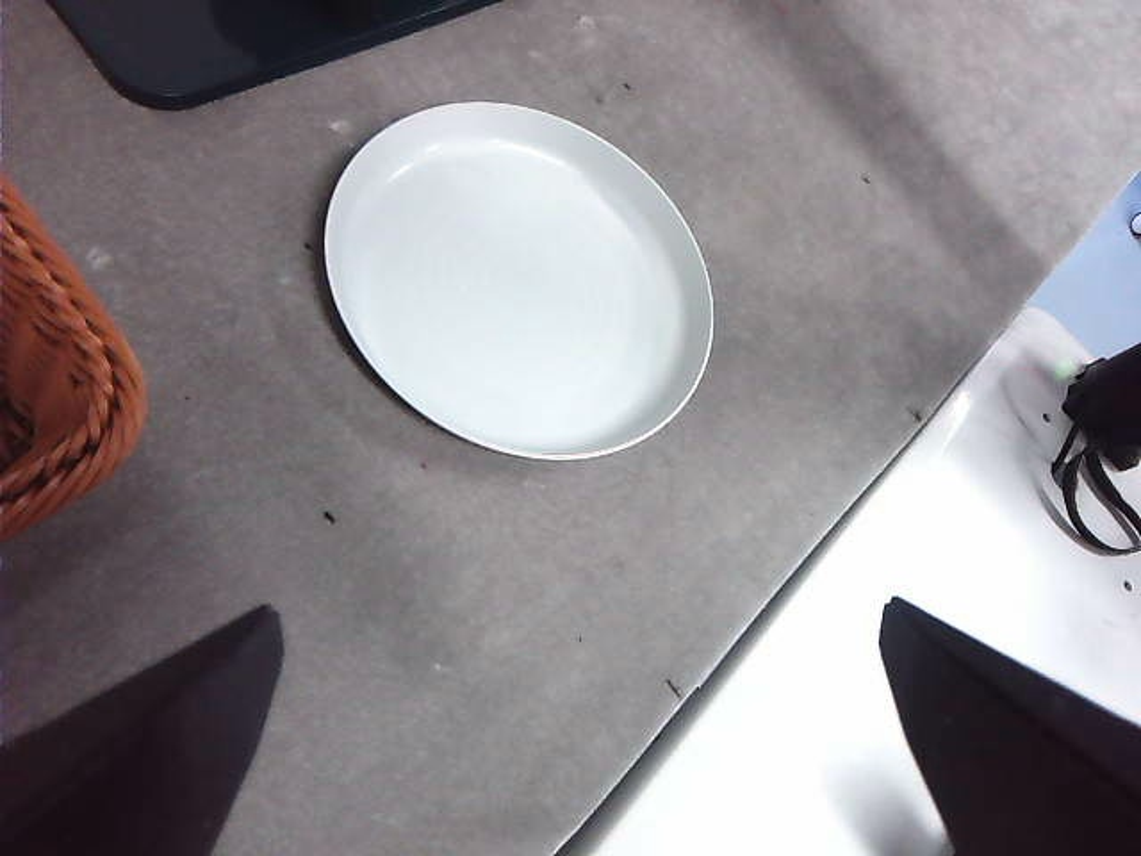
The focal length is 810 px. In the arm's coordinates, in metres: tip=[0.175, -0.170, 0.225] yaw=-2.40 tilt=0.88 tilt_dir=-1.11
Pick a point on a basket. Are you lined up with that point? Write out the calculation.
Basket: pixel (63, 384)
Going straight down, the gripper lands at: (409, 758)
Error right in the image ≈ -0.125 m
Error up in the image ≈ 0.100 m
Image right, in the arm's axes = (cos(yaw), sin(yaw)) = (cos(-2.40), sin(-2.40)) = (-0.737, -0.675)
Image up, in the arm's axes = (-sin(yaw), cos(yaw)) = (0.675, -0.737)
Move = error right * image right + error up * image up = -0.125 * (-0.737, -0.675) + 0.100 * (0.675, -0.737) = (0.160, 0.011) m
Goal = tip + move = (0.175, -0.170) + (0.160, 0.011) = (0.335, -0.159) m
Distance to move = sqrt(0.160^2 + 0.011^2) = 0.160 m
Lined up (within 0.02 m)? 0.160 >= 0.02, so no
